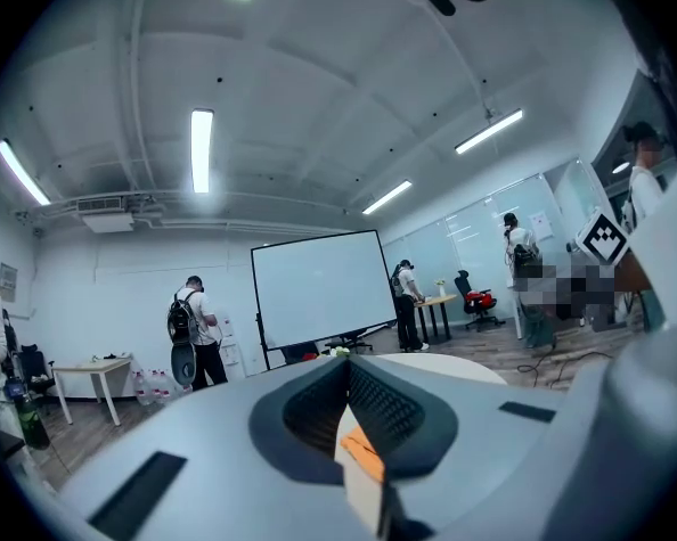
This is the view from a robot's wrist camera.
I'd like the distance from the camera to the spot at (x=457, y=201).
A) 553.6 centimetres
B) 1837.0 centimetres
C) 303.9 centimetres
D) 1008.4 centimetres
C
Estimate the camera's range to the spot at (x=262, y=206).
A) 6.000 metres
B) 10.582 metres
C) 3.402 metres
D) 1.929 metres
C
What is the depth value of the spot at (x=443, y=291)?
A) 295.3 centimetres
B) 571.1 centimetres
A
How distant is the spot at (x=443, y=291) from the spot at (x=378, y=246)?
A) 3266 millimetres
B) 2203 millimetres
B
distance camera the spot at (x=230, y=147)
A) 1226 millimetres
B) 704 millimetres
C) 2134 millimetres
C
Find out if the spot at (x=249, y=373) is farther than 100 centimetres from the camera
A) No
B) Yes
B
